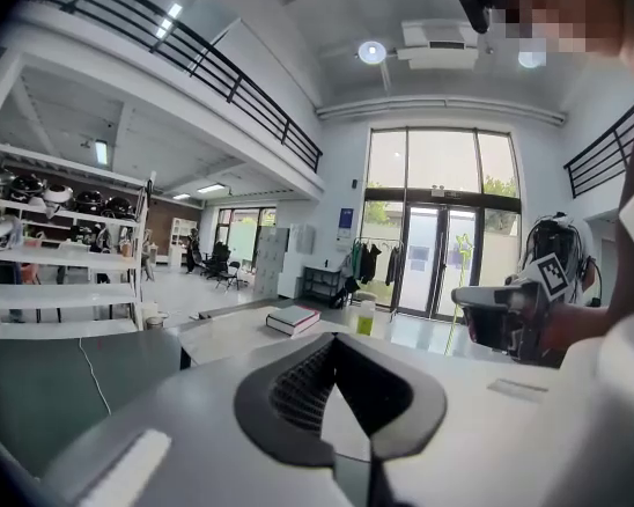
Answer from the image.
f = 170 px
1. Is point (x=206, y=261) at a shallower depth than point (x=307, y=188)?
No.
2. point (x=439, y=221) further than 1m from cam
Yes.
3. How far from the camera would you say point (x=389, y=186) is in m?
3.68
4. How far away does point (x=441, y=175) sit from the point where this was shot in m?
3.11
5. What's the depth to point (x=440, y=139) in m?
3.11
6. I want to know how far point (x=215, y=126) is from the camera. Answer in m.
1.77
